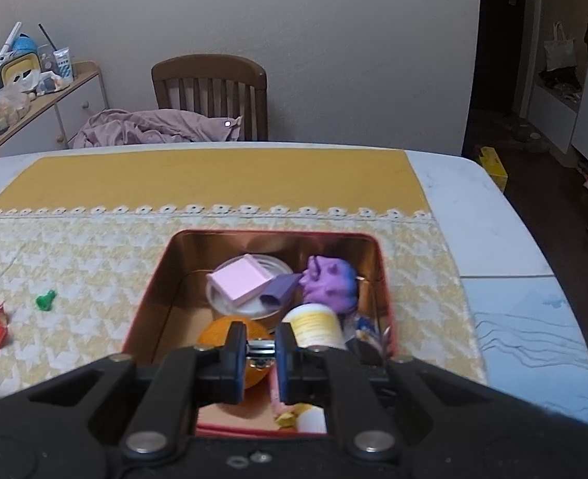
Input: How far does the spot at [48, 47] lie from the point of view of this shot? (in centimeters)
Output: That's 98.6cm.
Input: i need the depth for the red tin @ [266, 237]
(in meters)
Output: Its depth is about 0.343m.
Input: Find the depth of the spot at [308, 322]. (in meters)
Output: 0.272m or so.
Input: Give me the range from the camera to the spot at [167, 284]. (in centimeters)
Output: The camera is 32.4cm from the spot at [167, 284].
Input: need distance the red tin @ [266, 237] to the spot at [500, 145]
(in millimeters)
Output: I'd say 2455mm.
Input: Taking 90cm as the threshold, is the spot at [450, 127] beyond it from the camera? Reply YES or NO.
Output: YES.
